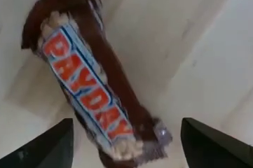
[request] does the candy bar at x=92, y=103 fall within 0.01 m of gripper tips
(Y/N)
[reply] N.
